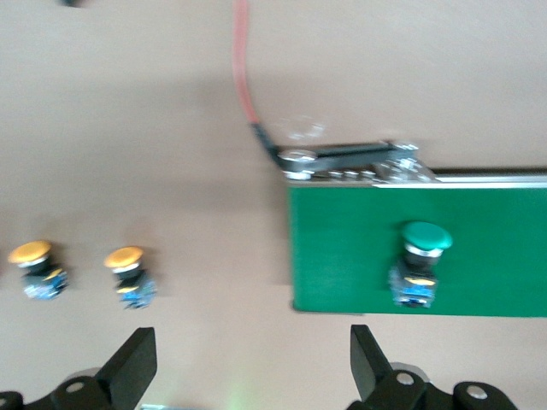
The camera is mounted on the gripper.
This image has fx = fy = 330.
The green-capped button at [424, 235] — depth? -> 29.6 cm
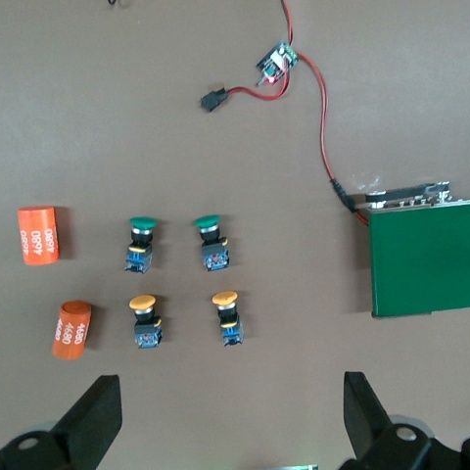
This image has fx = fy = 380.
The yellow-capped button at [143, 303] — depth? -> 58.1 cm
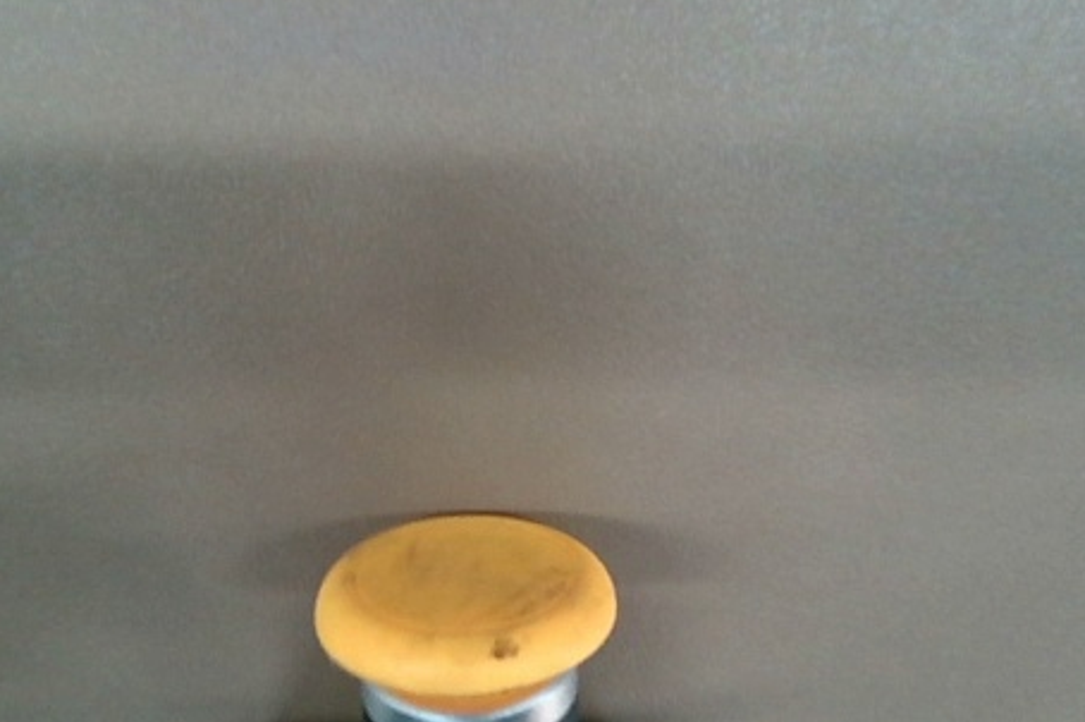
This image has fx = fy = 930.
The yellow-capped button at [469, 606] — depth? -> 11.6 cm
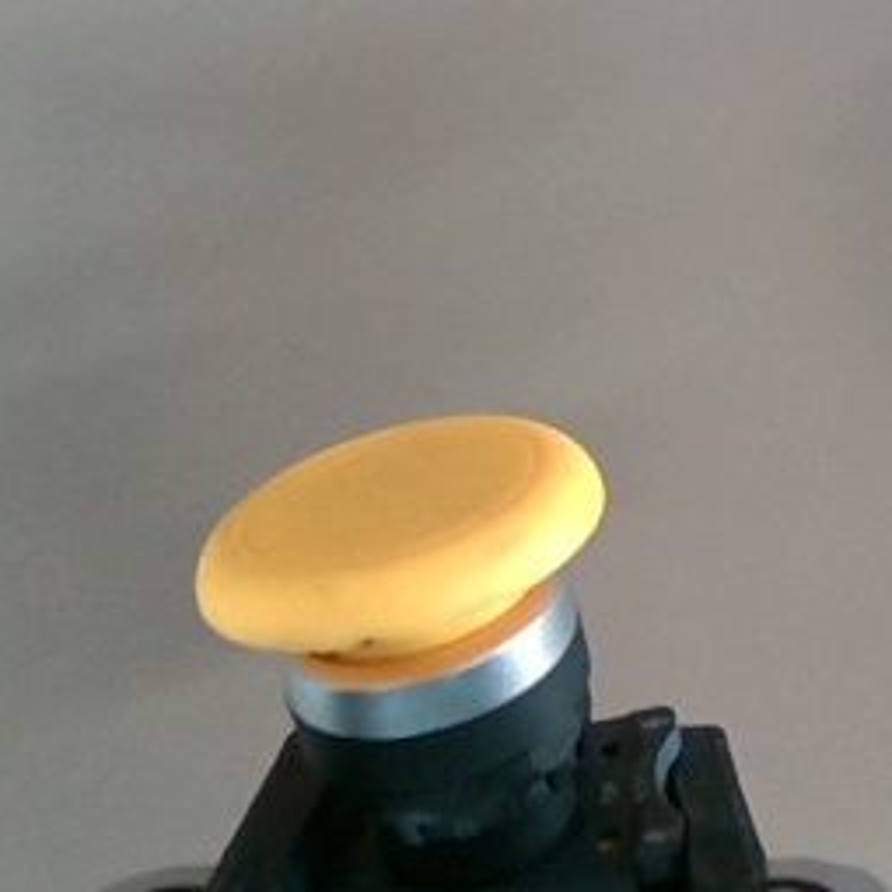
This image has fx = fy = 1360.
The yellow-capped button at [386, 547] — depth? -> 12.0 cm
